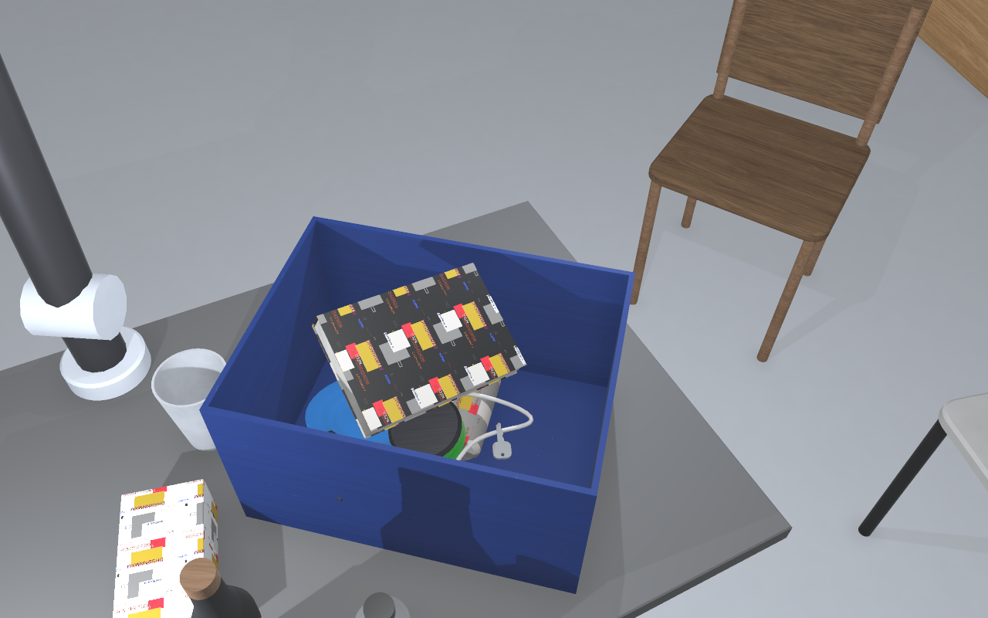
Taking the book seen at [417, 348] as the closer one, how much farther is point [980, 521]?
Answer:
96 cm.
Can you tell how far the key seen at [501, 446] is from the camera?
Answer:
92 cm.
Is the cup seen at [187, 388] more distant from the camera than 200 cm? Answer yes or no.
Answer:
No.
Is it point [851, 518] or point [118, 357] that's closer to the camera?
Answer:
Point [118, 357].
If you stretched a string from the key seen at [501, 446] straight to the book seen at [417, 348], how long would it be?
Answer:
15 cm.
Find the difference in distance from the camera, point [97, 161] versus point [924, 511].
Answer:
82 cm.
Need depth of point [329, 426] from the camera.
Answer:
99 cm.
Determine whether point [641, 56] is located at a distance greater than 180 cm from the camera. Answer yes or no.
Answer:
Yes.
